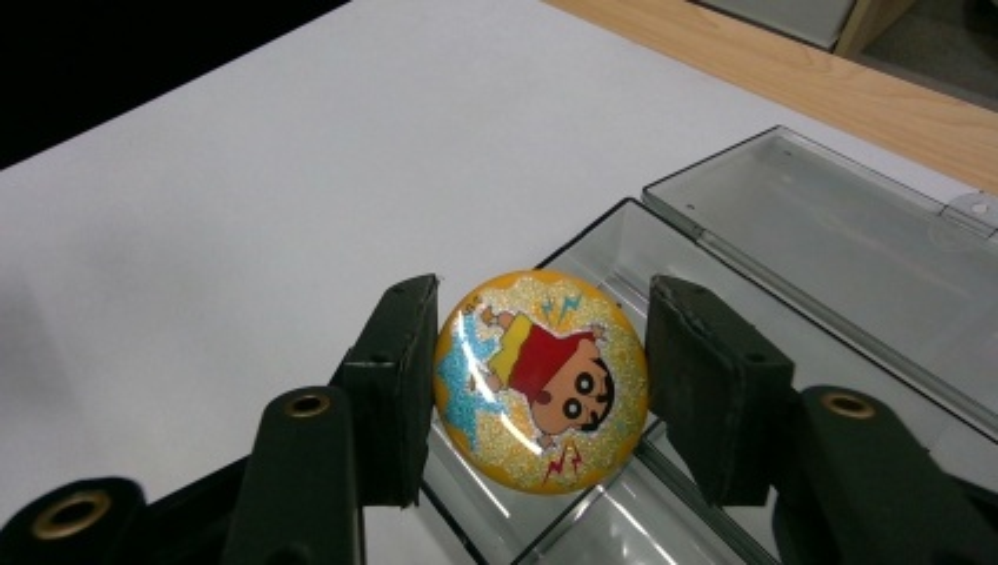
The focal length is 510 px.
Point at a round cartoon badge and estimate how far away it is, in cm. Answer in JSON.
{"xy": [542, 370], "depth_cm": 8.6}
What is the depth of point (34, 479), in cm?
19.7
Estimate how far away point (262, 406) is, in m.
0.21
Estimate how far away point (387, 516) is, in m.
0.18
